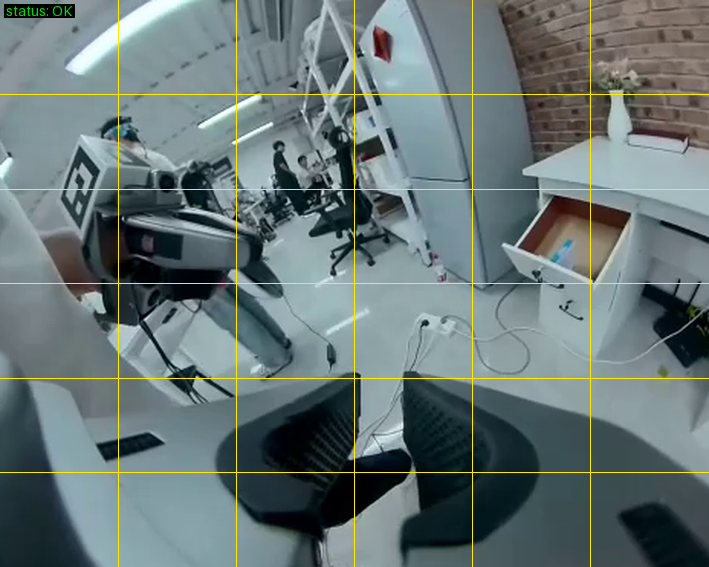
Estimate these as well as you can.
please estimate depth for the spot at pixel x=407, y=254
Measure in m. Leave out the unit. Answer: 2.09
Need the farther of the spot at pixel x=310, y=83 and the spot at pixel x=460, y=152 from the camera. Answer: spot at pixel x=310, y=83
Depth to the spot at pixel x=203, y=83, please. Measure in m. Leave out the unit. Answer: 2.69
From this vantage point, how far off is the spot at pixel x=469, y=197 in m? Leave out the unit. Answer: 1.00
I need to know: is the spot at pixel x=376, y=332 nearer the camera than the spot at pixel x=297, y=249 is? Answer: yep
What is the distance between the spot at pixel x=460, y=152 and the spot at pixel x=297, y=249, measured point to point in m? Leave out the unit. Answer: 2.94
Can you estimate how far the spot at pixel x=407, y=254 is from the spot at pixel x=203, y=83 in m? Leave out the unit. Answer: 4.30
